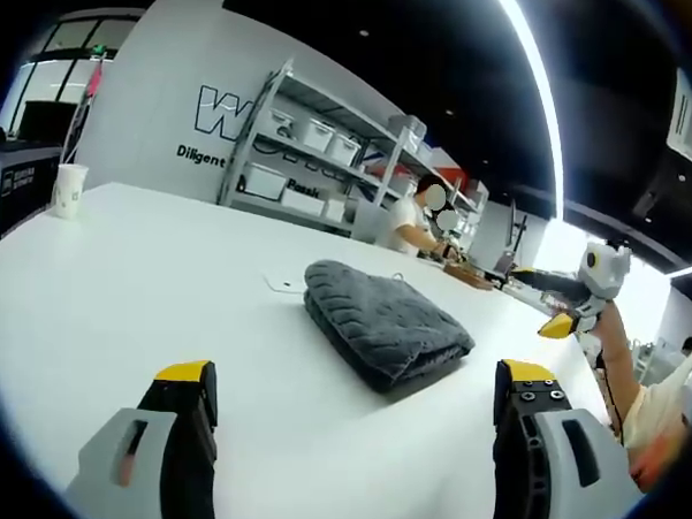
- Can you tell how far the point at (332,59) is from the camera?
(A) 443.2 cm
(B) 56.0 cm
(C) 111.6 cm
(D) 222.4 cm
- D
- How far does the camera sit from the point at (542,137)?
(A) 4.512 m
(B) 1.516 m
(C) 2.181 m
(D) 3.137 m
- C
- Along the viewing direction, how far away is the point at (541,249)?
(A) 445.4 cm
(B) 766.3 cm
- A
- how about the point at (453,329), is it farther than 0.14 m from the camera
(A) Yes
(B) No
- A
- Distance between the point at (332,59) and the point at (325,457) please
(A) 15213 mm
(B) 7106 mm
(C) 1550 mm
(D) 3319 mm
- D
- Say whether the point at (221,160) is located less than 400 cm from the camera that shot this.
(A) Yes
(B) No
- A
